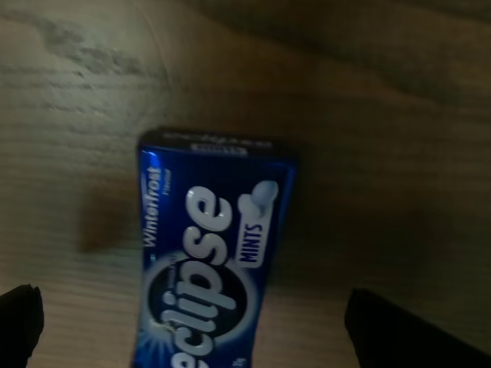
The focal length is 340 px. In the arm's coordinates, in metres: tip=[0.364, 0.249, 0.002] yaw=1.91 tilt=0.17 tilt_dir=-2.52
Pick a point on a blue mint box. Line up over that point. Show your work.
Blue mint box: at (215, 254)
Going straight down, the gripper lands at: (199, 289)
Offset right in the picture ≈ 0.004 m
Offset up in the picture ≈ 0.018 m
Picture right, in the arm's axes = (cos(yaw), sin(yaw)) = (cos(1.91), sin(1.91)) = (-0.333, 0.943)
Picture up, in the arm's axes = (-sin(yaw), cos(yaw)) = (-0.943, -0.333)
Move = offset right × picture right + offset up × picture up = 0.004 × (-0.333, 0.943) + 0.018 × (-0.943, -0.333) = (-0.018, -0.002) m
Goal = tip + move = (0.364, 0.249) + (-0.018, -0.002) = (0.346, 0.247) m
Length of the move = √((-0.018)² + (-0.002)²) = 0.018 m
Lined up before moving (within 0.02 m)? 0.018 < 0.02, so yes
